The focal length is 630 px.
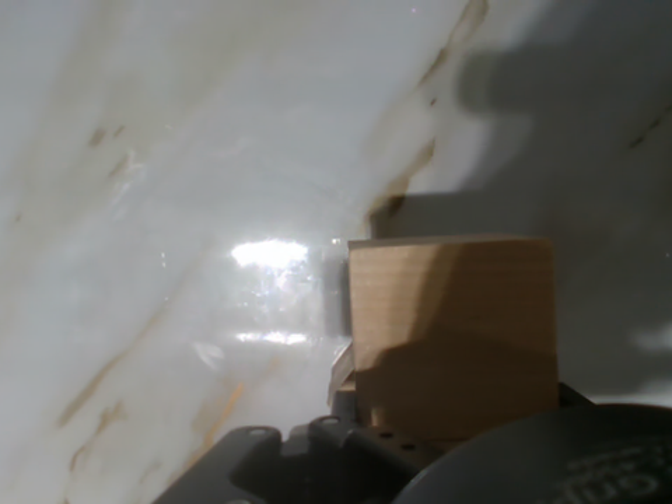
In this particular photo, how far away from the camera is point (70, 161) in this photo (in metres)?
0.305

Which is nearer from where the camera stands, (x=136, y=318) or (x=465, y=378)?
(x=465, y=378)

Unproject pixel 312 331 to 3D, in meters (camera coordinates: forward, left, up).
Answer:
(0.308, 0.011, -0.039)

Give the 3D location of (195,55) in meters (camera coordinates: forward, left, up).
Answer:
(0.300, 0.066, 0.093)

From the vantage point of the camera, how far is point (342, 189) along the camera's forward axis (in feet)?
0.991

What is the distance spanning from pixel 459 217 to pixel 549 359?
15.1 cm

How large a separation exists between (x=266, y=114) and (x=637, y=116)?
174 mm

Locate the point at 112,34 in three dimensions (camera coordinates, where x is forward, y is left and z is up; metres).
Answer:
(0.300, 0.105, 0.102)

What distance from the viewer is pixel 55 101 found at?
0.303 m

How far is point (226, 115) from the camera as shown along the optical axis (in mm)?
301

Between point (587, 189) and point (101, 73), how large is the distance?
236 mm

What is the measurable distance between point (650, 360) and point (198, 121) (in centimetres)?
24.4

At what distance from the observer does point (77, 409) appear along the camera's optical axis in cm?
31.3

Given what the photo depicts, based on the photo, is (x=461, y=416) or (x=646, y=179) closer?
(x=461, y=416)

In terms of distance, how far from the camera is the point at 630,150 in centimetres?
29.7

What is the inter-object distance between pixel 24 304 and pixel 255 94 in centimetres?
15.2

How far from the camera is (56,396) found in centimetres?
31.3

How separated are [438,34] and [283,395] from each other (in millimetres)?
187

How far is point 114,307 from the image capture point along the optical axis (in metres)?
0.309

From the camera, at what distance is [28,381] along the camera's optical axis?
31.3 cm

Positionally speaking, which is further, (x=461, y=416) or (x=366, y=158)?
(x=366, y=158)
